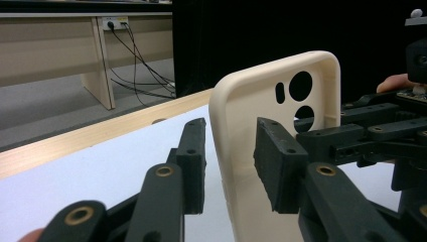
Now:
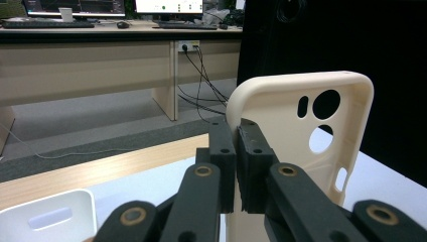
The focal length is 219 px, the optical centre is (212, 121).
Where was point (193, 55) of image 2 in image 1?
[123, 34]
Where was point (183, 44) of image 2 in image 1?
[108, 21]
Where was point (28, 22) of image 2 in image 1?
out of view
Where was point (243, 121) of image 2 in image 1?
moved
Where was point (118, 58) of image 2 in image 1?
[23, 40]
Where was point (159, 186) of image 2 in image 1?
[52, 183]
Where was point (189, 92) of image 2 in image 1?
[125, 76]
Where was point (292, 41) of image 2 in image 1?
[225, 14]
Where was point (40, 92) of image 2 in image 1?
out of view
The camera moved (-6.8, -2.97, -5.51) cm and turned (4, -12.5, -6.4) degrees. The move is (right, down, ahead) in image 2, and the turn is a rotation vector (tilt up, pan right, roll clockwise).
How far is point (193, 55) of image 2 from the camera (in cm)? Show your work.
Match in image 1: (123, 34)
Lens distortion: small
Corrected for the turn = (123, 34) rotated by (-4, 12.5, 6.4) degrees = (185, 50)
Shift in x = 185 - 193 = -8 px, too small to triangulate
Depth: about 168.4 cm
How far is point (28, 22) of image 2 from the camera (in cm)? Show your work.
Match in image 1: out of view, so can't triangulate
Depth: about 124.6 cm
